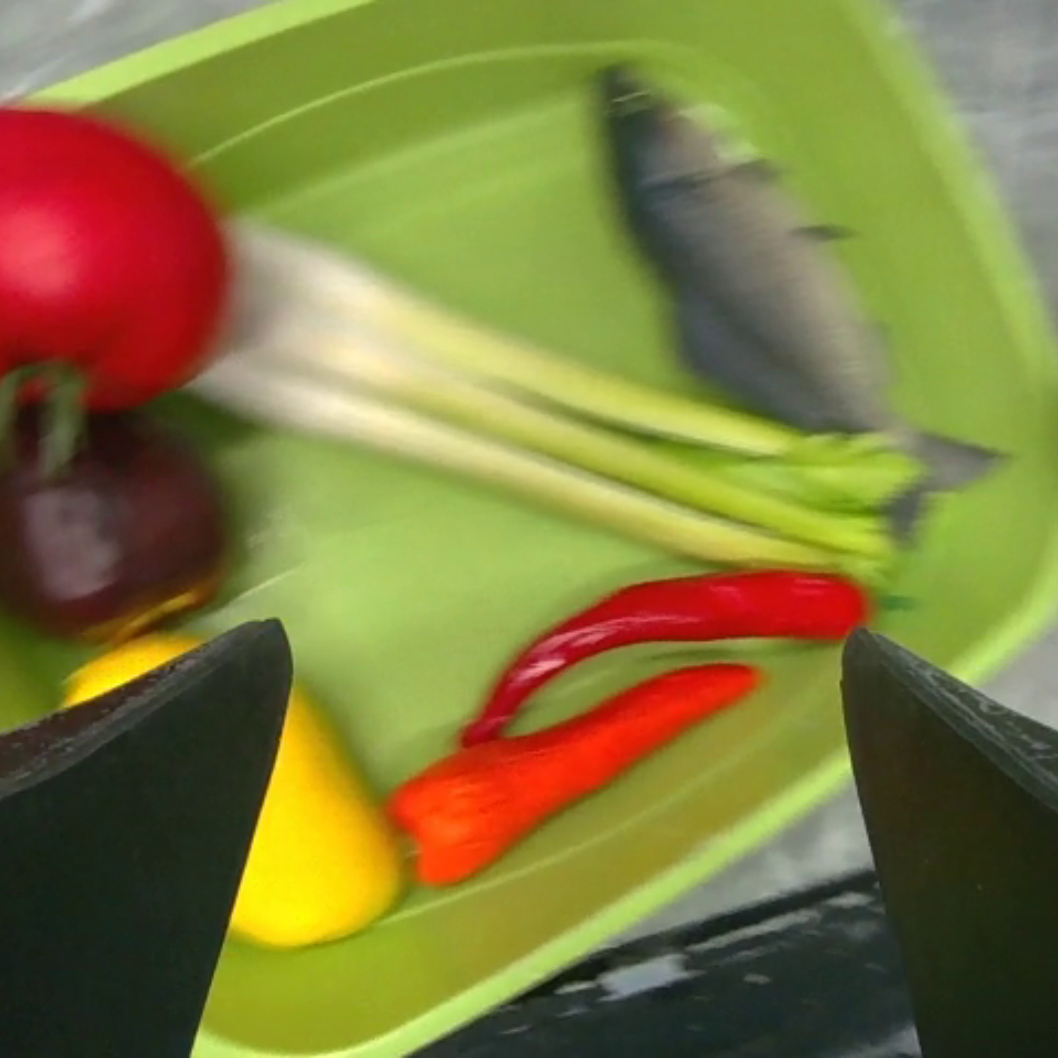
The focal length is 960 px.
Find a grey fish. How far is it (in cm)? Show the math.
Position in the image: (779, 336)
Opposite edges: (602, 73), (858, 431)
Size in pixels = √((858 - 602)² + (431 - 73)²) = 440 px
Actual size ≈ 16.4 cm
Distance = focal length · actual size / size in pixels = 960 · 16.4 / 440 = 35.8 cm
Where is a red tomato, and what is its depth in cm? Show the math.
Position in the image: (51, 232)
Opposite edges: (35, 364), (80, 112)
Size in pixels = √((80 - 35)² + (364 - 112)²) = 256 px
Actual size ≈ 6.0 cm
Distance = focal length · actual size / size in pixels = 960 · 6.0 / 256 = 22.5 cm
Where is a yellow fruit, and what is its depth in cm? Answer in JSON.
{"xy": [322, 876], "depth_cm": 28.5}
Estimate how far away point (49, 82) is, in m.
0.32
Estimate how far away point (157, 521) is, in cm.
26.2
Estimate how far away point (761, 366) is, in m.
0.35
